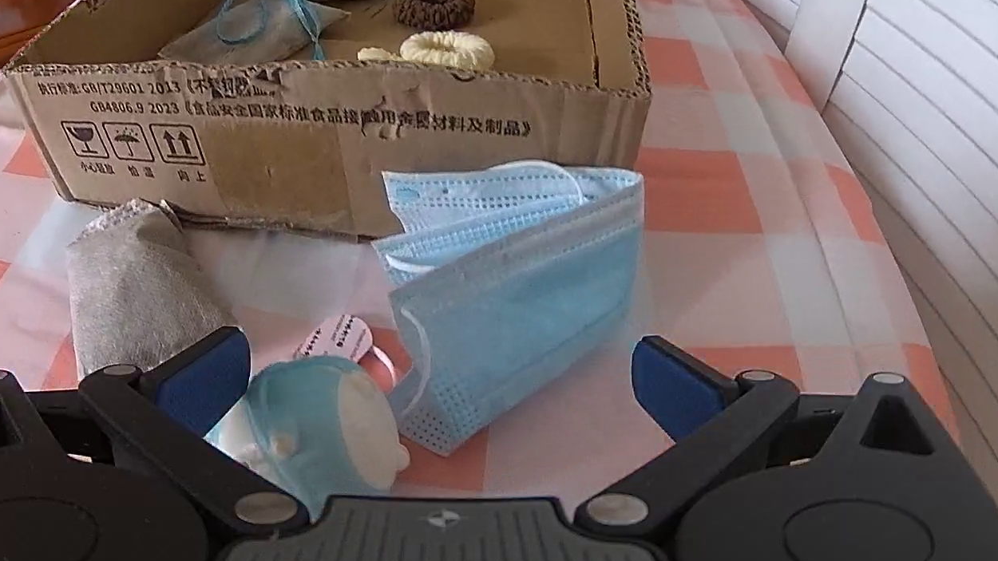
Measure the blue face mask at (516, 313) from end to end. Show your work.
Physical size ≈ 7.2 cm
Edge pixels: (504, 165), (524, 398)
Size in the image = √((524 − 504)² + (398 − 165)²) = 234 px
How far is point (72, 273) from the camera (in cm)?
20.7
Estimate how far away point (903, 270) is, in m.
0.292
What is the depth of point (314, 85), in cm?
18.0
